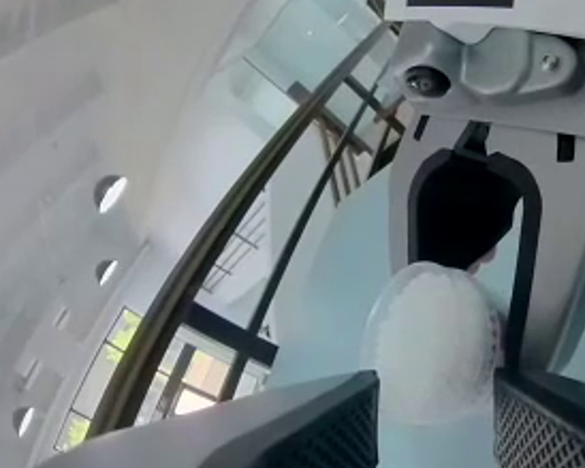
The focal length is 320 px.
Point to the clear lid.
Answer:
[436, 342]

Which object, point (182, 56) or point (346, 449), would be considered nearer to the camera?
point (346, 449)

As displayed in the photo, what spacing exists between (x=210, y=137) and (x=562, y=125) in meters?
4.869

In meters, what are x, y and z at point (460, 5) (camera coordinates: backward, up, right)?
(-0.085, 0.080, 0.050)

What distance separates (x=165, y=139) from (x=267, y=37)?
2.187 metres

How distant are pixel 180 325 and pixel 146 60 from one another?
4.210 meters

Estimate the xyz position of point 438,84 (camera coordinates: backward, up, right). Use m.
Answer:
(-0.110, 0.060, 0.053)

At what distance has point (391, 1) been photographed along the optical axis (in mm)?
113

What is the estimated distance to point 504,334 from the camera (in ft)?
0.344

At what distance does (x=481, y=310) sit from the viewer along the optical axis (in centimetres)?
10.6

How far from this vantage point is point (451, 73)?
0.338 ft

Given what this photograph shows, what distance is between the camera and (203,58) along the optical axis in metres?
3.741

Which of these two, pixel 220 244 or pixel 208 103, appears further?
pixel 208 103

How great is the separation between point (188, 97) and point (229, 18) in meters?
1.160

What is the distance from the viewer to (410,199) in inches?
5.72

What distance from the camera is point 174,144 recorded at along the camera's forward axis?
4.753 m

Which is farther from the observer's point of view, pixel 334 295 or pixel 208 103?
pixel 208 103

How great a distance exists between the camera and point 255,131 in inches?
177.02
